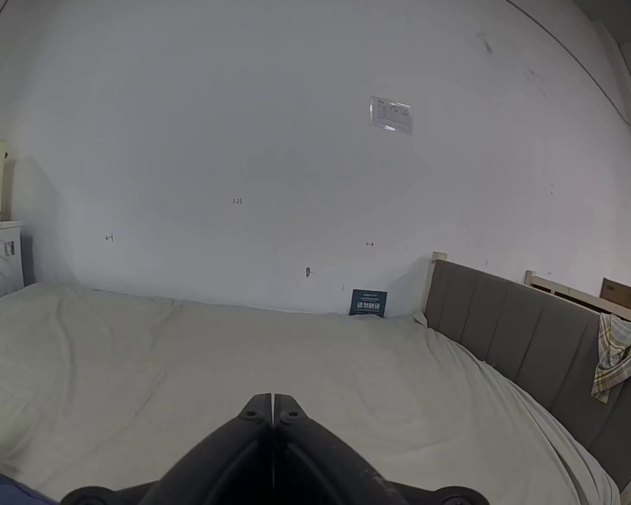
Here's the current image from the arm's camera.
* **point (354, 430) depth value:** 442mm
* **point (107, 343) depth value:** 556mm
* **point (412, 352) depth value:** 809mm
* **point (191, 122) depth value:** 1032mm
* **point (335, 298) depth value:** 1217mm
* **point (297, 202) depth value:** 1146mm
